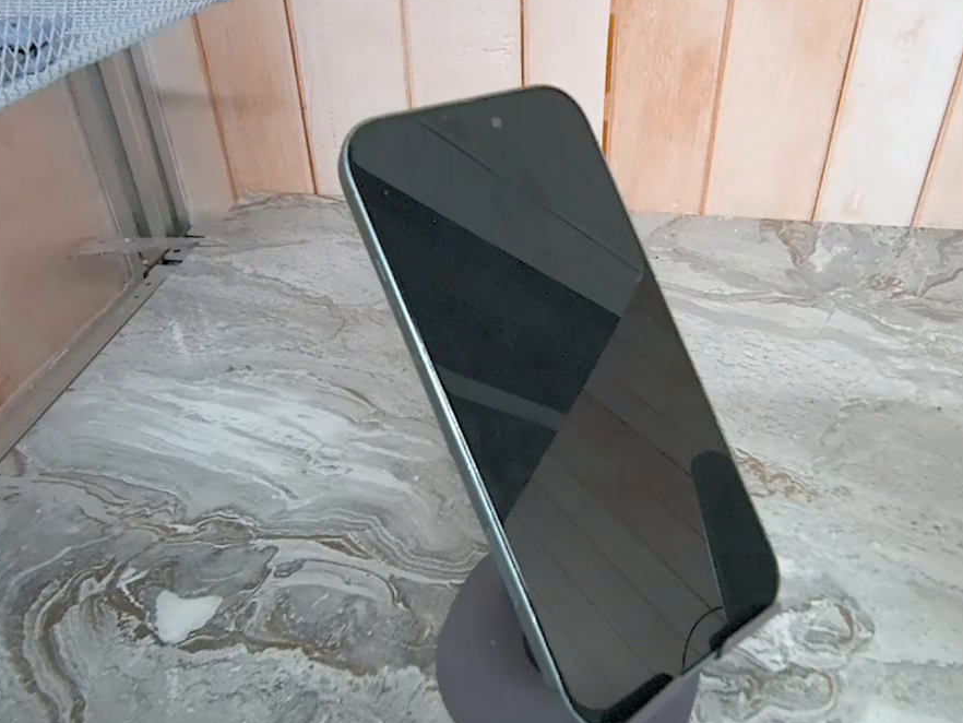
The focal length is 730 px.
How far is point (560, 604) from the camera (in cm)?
17.0
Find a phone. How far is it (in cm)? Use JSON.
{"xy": [634, 558], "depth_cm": 18.1}
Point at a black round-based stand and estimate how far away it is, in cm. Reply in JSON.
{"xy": [503, 703], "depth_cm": 22.1}
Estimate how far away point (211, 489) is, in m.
0.28
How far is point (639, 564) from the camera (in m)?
0.18
